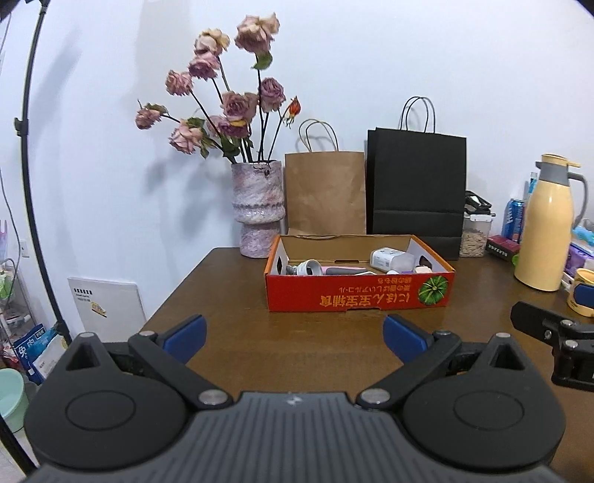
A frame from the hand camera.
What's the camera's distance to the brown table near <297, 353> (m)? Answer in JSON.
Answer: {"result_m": 0.359}
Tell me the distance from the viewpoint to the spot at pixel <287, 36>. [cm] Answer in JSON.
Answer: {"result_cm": 60.7}
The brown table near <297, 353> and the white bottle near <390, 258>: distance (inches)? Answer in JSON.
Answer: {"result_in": 12.4}
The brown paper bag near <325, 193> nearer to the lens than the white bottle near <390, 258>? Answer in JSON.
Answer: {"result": false}
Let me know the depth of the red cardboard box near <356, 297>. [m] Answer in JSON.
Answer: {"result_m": 0.442}
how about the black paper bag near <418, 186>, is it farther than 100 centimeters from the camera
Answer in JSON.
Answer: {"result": false}
